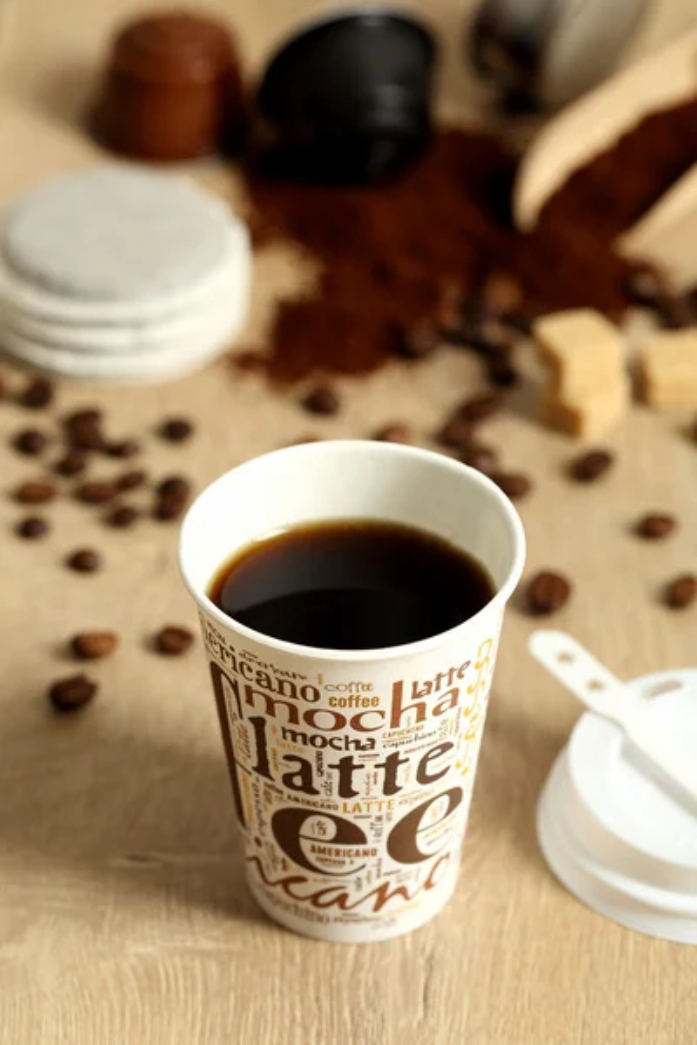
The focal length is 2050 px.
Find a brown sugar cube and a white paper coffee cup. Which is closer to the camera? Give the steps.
Brown sugar cube: pixel (579, 350), depth: about 60.4 cm
White paper coffee cup: pixel (351, 709), depth: about 39.3 cm
Compare the depths: 39.3 < 60.4
Closer to the camera: white paper coffee cup
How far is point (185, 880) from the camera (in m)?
0.457
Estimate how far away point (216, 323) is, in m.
0.640
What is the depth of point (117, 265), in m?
0.625
